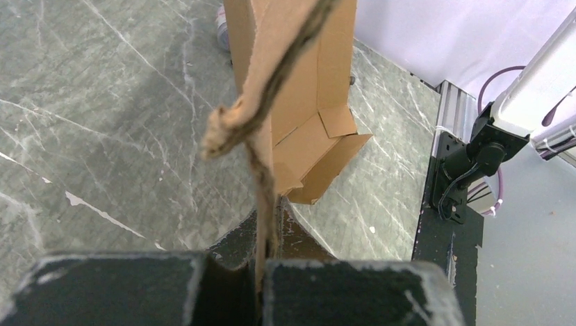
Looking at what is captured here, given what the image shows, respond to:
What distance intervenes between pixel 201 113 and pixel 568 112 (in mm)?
791

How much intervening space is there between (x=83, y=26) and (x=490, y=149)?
645mm

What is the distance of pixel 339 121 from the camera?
0.485 meters

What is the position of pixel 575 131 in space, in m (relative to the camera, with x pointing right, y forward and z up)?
(0.656, 0.677, 0.073)

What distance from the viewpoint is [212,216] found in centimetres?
37.5

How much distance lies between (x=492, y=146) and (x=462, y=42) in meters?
0.331

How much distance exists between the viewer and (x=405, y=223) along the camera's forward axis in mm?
477

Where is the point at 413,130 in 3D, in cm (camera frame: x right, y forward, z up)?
(25.3, 60.2, 6.6)

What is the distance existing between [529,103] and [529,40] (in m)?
0.316

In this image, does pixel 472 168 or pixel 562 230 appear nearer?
pixel 472 168

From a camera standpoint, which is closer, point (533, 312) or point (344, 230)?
point (344, 230)

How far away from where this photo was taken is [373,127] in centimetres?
56.2

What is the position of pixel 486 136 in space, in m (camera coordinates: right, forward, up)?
(0.306, 0.459, 0.041)

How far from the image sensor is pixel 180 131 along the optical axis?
1.372 feet

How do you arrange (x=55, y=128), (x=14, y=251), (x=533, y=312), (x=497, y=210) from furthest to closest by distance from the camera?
(x=497, y=210), (x=533, y=312), (x=55, y=128), (x=14, y=251)

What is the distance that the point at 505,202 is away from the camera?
1.923 ft

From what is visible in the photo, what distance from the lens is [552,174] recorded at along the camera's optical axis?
27.56 inches

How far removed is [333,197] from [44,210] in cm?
35.5

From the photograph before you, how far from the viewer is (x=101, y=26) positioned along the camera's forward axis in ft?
1.507

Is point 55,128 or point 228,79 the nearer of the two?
point 55,128

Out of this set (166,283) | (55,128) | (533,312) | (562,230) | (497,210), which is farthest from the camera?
(562,230)

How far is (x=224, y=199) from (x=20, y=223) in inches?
8.27

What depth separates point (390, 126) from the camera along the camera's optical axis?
58.2 centimetres
